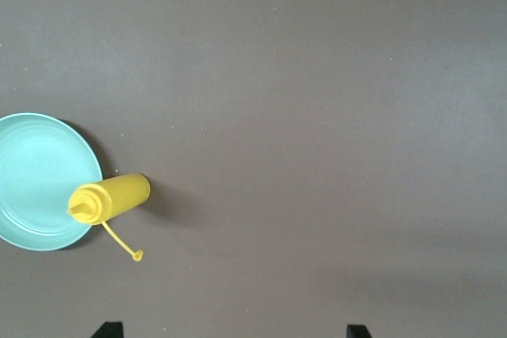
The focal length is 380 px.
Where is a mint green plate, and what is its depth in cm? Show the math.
Pixel: (21, 178)
Endpoints: (16, 246), (47, 115)
Size in the image = √((47 - 16)² + (246 - 115)²) = 135 px
Physical size ≈ 20.0 cm
Depth = focal length × physical size / size in the image = 380 × 20.0 / 135 = 56.3 cm
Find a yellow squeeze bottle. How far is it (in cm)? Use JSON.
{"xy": [114, 196], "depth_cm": 41.8}
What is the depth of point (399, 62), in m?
0.51
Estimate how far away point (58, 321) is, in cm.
59.8
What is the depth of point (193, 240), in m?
0.56
